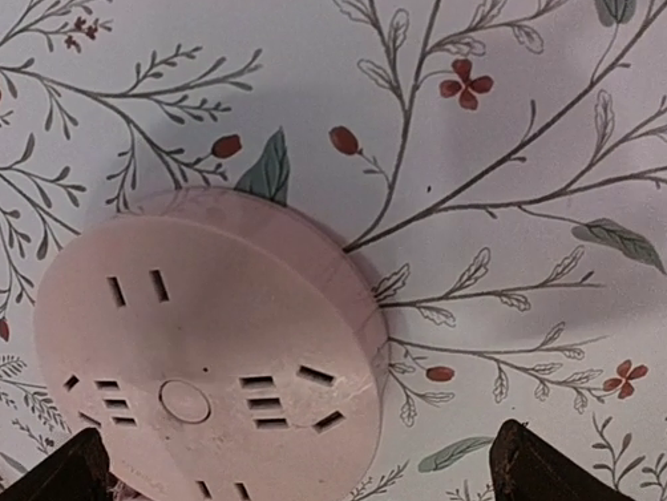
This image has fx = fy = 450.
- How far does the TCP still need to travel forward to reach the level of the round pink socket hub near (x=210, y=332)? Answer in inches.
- Approximately 0.7 inches.
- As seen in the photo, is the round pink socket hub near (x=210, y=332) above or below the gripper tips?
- Above.
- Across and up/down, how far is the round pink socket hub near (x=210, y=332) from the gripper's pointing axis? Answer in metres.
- Left: 0.020 metres, up: 0.023 metres.
